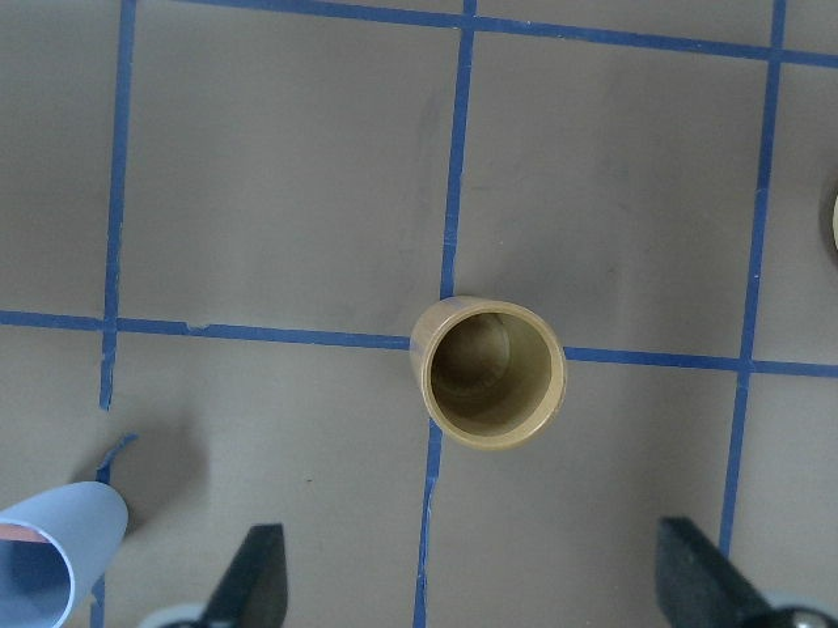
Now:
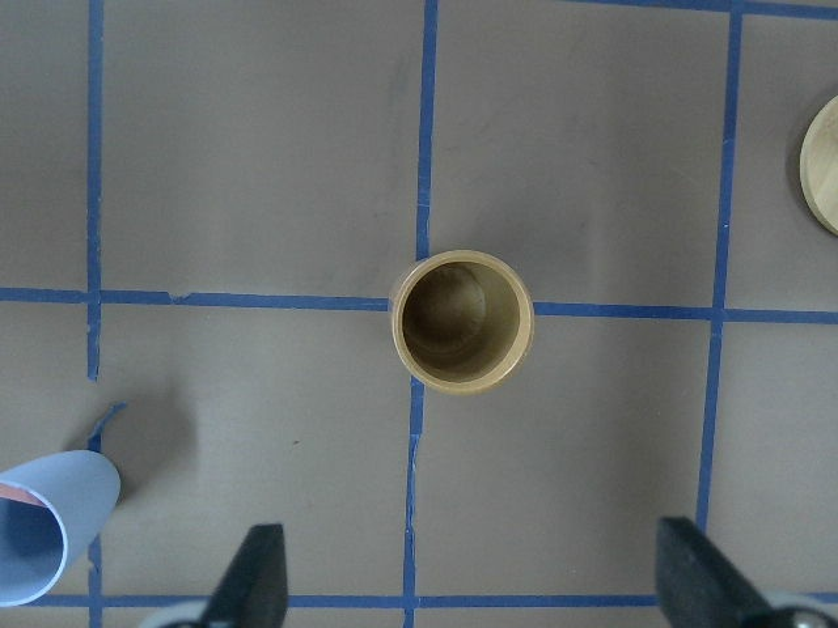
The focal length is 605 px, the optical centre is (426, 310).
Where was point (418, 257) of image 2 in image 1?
[442, 296]
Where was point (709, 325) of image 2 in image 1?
[735, 376]
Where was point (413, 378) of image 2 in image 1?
[432, 422]
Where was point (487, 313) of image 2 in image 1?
[512, 357]
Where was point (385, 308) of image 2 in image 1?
[407, 347]
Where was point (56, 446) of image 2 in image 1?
[64, 477]
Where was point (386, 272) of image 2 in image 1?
[409, 311]
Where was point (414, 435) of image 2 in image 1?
[430, 477]
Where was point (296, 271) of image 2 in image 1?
[317, 306]
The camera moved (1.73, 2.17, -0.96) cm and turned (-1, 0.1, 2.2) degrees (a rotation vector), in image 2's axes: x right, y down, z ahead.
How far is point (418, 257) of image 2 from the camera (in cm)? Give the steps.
Match in image 1: (442, 296)
Lens distortion: small
With the camera's turn undone = (442, 296) rotated by (1, -0.1, -2.2) degrees = (440, 285)
Parallax in y = 285 - 257 = 28 px
Pixels from centre = 285 - 310 = -25 px
Depth = (focal length * move down - pixels from centre * move ahead) / parallax = (605 * 2.17 - (-25) * (-0.96)) / 28 = (1312.85 - 24) / 28 = 1288.85 / 28 = 46.0 cm
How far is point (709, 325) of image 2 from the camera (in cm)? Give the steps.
Match in image 1: (735, 376)
Lens distortion: small
With the camera's turn undone = (735, 376) rotated by (1, -0.1, -2.2) degrees = (735, 353)
Parallax in y = 353 - 325 = 28 px
Pixels from centre = 353 - 310 = 43 px
Depth = (focal length * move down - pixels from centre * move ahead) / parallax = (605 * 2.17 - 43 * (-0.96)) / 28 = (1312.85 - (-41.28)) / 28 = 1354.13 / 28 = 48.4 cm
